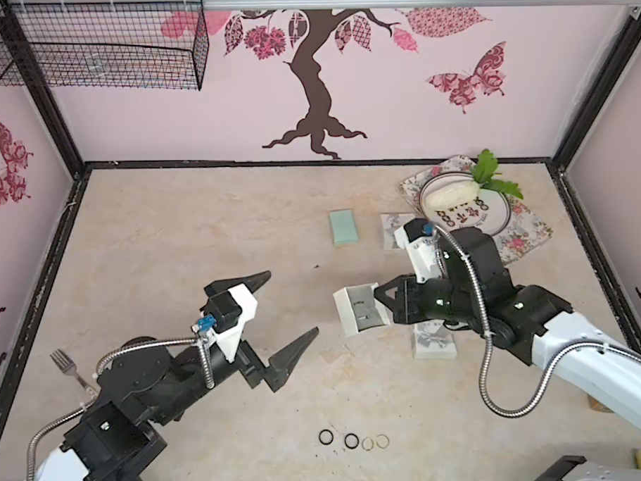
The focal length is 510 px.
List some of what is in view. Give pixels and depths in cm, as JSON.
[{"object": "mint green box lid", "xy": [343, 230], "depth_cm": 107.4}, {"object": "white toy radish", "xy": [483, 170], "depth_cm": 116.8}, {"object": "black wire basket", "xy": [116, 33], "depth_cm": 96.9}]
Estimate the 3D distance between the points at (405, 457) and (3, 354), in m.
0.76
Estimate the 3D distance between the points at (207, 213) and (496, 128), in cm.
70.9
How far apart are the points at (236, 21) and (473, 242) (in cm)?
65.5
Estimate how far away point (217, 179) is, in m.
1.21
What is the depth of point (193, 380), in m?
0.57
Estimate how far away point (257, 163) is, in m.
1.23
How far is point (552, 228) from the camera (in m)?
1.10
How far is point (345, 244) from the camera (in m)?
1.06
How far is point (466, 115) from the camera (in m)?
1.20
